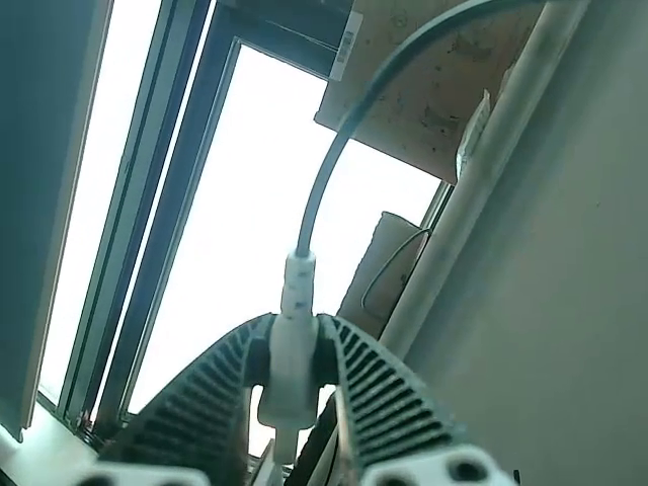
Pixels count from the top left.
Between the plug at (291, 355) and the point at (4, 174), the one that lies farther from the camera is the point at (4, 174).
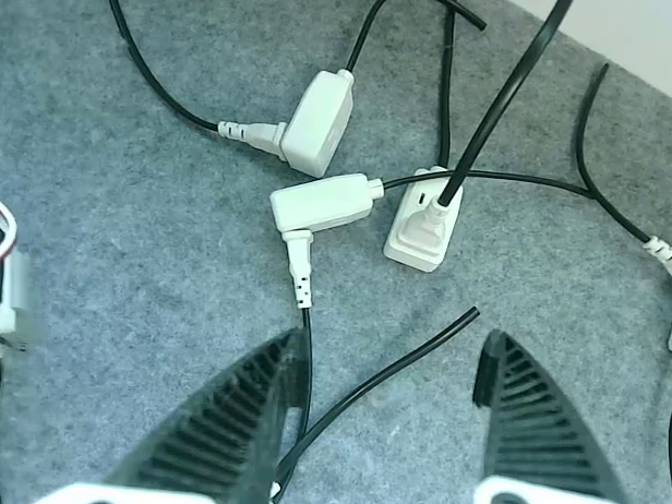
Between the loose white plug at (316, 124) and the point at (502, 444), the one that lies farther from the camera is the loose white plug at (316, 124).
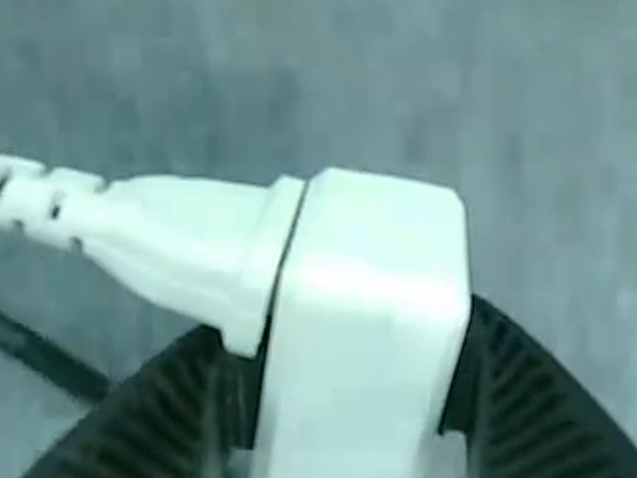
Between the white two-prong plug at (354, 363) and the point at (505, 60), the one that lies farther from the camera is the point at (505, 60).
